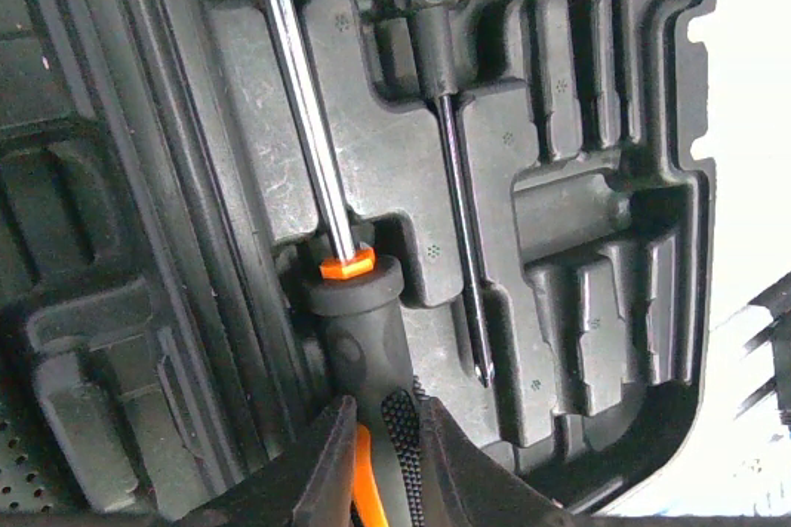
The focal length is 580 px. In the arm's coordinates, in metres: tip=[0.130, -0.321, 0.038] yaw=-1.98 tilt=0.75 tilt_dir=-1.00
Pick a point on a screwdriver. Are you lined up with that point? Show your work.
Screwdriver: pixel (354, 299)
Where the gripper would land if lowered straight down: (384, 410)
Error right in the picture: about -0.009 m
Error up in the picture: about 0.031 m
Picture right, in the arm's axes = (cos(yaw), sin(yaw)) = (cos(-1.98), sin(-1.98)) = (-0.398, -0.917)
Picture up, in the arm's axes = (-sin(yaw), cos(yaw)) = (0.917, -0.398)
Move = error right * picture right + error up * picture up = -0.009 * (-0.398, -0.917) + 0.031 * (0.917, -0.398) = (0.032, -0.004) m
New position = tip + move = (0.130, -0.321) + (0.032, -0.004) = (0.162, -0.325) m
Distance to move = sqrt(0.032^2 + (-0.004)^2) = 0.032 m
Lined up (within 0.02 m)? 0.032 >= 0.02, so no
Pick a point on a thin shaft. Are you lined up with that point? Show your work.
Thin shaft: pixel (449, 131)
Where the gripper would land if lowered straight down: (384, 410)
Error right in the picture: about 0.021 m
Error up in the picture: about 0.069 m
Picture right, in the arm's axes = (cos(yaw), sin(yaw)) = (cos(-1.98), sin(-1.98)) = (-0.398, -0.917)
Picture up, in the arm's axes = (-sin(yaw), cos(yaw)) = (0.917, -0.398)
Move = error right * picture right + error up * picture up = 0.021 * (-0.398, -0.917) + 0.069 * (0.917, -0.398) = (0.055, -0.047) m
New position = tip + move = (0.130, -0.321) + (0.055, -0.047) = (0.185, -0.368) m
Distance to move = sqrt(0.055^2 + (-0.047)^2) = 0.072 m
Lined up (within 0.02 m)? 0.072 >= 0.02, so no
